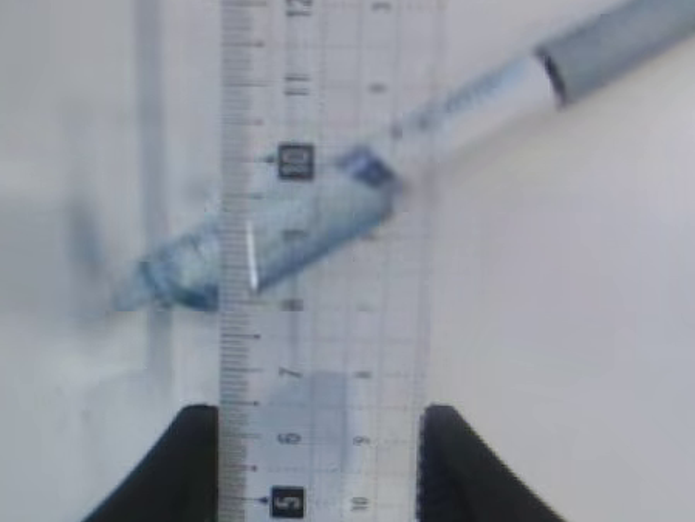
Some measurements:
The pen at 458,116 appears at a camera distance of 5 inches.
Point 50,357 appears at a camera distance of 6 inches.
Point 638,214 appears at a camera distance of 6 inches.
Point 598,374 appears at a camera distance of 6 inches.
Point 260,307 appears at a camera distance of 4 inches.
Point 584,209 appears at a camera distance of 6 inches.
